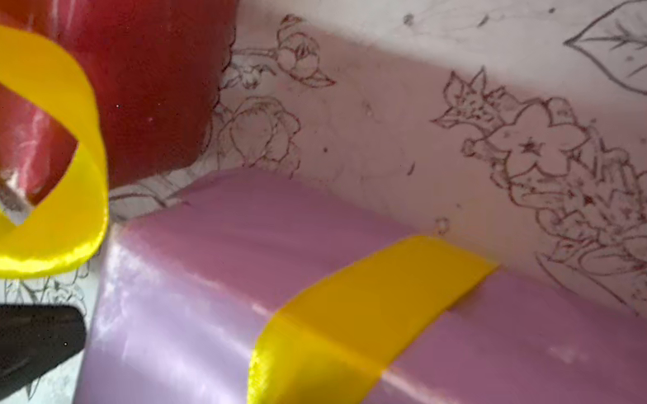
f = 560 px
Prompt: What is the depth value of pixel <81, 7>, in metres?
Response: ~0.110 m

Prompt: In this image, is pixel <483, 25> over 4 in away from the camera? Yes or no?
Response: yes

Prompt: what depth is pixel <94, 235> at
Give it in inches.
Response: ~4.2 in

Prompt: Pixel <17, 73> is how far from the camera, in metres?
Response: ~0.100 m

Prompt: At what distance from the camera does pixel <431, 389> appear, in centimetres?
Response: ~9.4 cm

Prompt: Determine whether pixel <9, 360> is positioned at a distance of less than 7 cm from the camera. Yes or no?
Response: no

